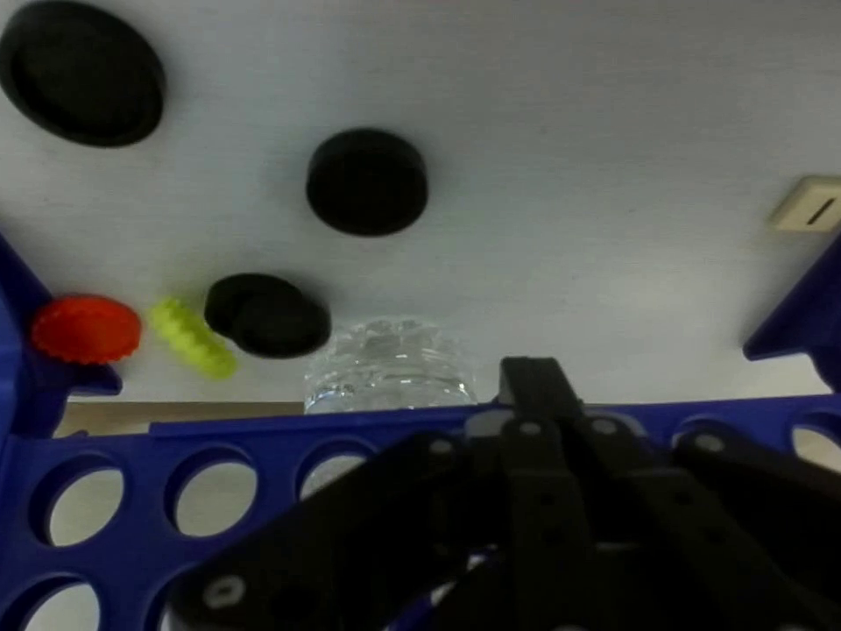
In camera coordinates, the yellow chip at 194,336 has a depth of 22 cm.
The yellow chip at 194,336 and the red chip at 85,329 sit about 3 cm from each other.
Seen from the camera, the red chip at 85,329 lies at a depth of 21 cm.
